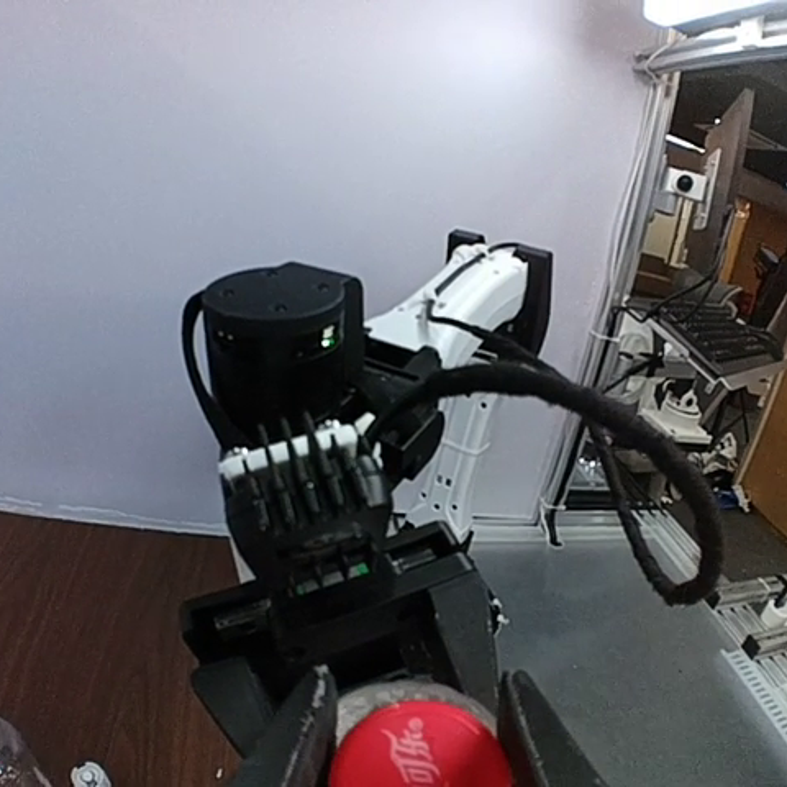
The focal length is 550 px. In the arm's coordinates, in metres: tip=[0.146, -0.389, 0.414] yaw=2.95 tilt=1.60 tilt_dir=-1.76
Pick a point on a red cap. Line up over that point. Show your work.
Red cap: pixel (409, 741)
Going straight down, the gripper lands: below the picture
Gap right in the picture ≈ -0.003 m
Gap up in the picture ≈ -0.018 m, after correcting for the viewing angle (in raw pixels, the point is above the landing spot)
Picture right, in the arm's axes = (cos(yaw), sin(yaw)) = (cos(2.95), sin(2.95)) = (-0.982, 0.190)
Picture up, in the arm's axes = (-sin(yaw), cos(yaw)) = (-0.190, -0.982)
Move = gap right · picture right + gap up · picture up = -0.003 · (-0.982, 0.190) + (-0.018) · (-0.190, -0.982) = (0.006, 0.017) m
New position = tip + move = (0.146, -0.389) + (0.006, 0.017) = (0.152, -0.372) m
Length of the move = √(0.006² + 0.017²) = 0.018 m
Already lined up (within 0.02 m)? 0.018 < 0.02, so yes
